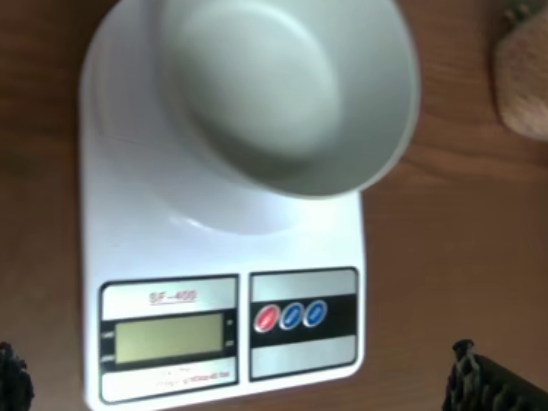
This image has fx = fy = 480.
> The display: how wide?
~0.7 inches.
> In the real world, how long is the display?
~2.0 inches.
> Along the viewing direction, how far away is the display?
~8.9 inches.
